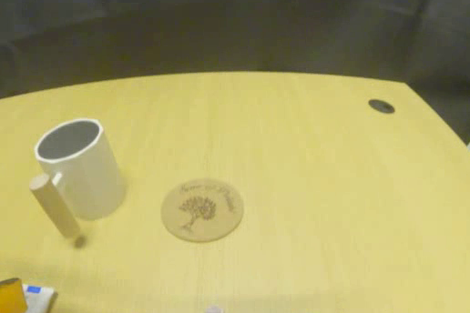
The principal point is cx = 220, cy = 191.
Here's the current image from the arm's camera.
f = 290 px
(1) Give me the signed offset of the cup from the camera along each of the axes x right, y down, z forward, in centimetres.
Solution: (-14.1, -4.1, 25.8)
